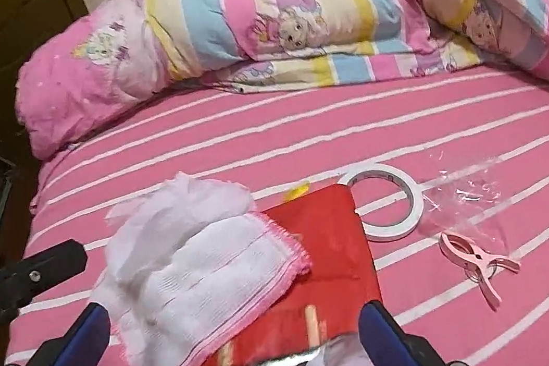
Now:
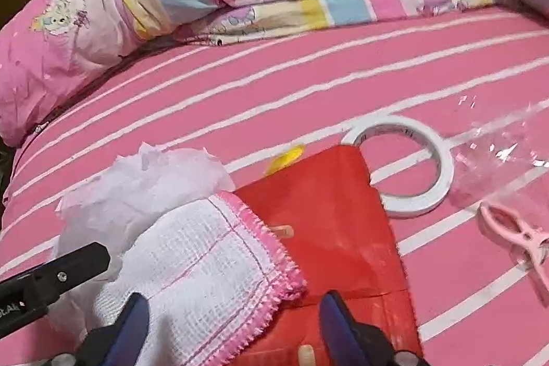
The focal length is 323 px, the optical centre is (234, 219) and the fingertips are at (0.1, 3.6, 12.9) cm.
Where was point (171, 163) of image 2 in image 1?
[210, 189]
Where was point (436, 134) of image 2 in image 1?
[412, 179]
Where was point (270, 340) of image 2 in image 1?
[288, 300]
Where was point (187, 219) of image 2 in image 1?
[230, 227]
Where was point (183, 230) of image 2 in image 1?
[228, 233]
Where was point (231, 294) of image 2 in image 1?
[265, 270]
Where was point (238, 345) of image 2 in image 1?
[269, 302]
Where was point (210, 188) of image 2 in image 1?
[243, 208]
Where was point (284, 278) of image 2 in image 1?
[299, 260]
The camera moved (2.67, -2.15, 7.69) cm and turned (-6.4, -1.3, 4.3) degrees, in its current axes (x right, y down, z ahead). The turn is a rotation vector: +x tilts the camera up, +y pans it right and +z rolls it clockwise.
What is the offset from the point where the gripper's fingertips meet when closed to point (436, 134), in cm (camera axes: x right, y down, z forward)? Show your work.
Match in image 1: (412, 179)
Lens distortion: too large to triangulate
Estimated depth ≈ 23.7 cm
Right of the camera ≈ 17.8 cm
Down from the camera ≈ -7.5 cm
From the fingertips = (right, down, depth) - fingertips = (17.8, -7.5, 23.7) - (0.1, 3.6, 12.9) = (17.7, -11.1, 10.8) cm
If I closed now, would that point be between the fingertips? no
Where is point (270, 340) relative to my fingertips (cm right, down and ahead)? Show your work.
Match in image 1: (288, 300)
Lens distortion: small
Without the rotation = (288, 300) rotated by (6.4, 1.3, -4.3) degrees = (299, 258)
Shift in y = 258 - 340 = -82 px
Pixels from centre = 258 - 219 = 39 px
Depth = (focal length · move down - pixels from centre · move ahead) / shift = (323 · (-2.15) - 39 · 7.69) / (-82) = (-694.45 - 299.91) / (-82) = -994.36 / (-82) = 12.1 cm
Right of the camera ≈ 1.4 cm
Down from the camera ≈ 4.8 cm
From the fingertips = (right, down, depth) - fingertips = (1.4, 4.8, 12.1) - (0.1, 3.6, 12.9) = (1.3, 1.2, -0.8) cm
If I closed now, would that point be between the fingertips? yes
